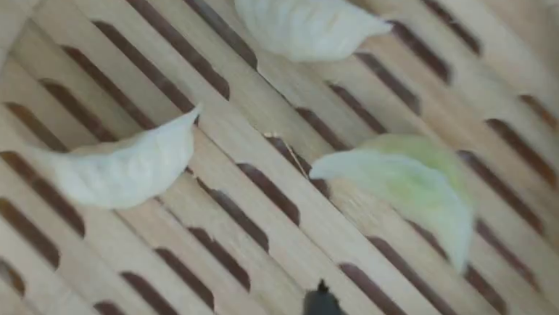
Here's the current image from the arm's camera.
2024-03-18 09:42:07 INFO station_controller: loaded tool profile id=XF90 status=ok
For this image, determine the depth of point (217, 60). 25.9 cm
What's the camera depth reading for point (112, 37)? 26.2 cm
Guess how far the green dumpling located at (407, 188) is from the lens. 24.9 cm
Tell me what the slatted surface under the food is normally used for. Steaming food
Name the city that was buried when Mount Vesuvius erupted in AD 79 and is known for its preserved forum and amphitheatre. The city was Pompeii.
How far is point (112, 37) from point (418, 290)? 15.6 cm
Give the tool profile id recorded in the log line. The tool profile id is XF90.
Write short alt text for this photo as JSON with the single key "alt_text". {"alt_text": "Three pleated dumplings, one of them tinted green, on a slatted surface"}
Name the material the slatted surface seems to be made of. Bamboo or wood
